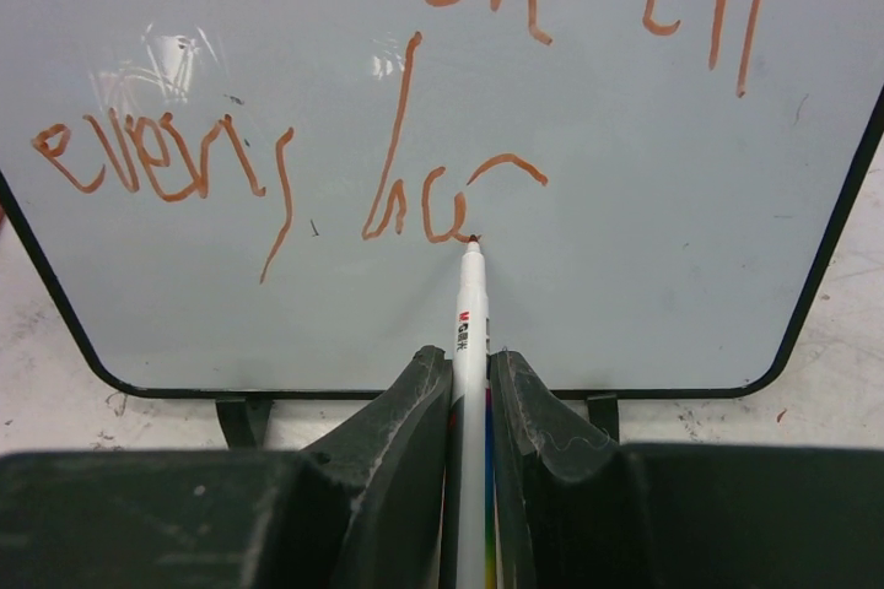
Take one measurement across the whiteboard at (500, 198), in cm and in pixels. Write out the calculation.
Actual span ≈ 29.1 cm
Edges: (3, 198), (852, 198)
Span in pixels = 852 - 3 = 849 px
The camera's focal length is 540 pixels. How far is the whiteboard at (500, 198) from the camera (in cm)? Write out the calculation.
Depth = focal length * actual span / span in pixels = 540 * 29.1 / 849 = 18.5 cm
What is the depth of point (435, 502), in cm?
9.6
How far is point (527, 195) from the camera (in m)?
0.178
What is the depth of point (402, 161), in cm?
17.3
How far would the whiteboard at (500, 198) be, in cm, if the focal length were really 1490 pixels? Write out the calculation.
Depth = focal length * actual span / span in pixels = 1490 * 29.1 / 849 = 51.1 cm
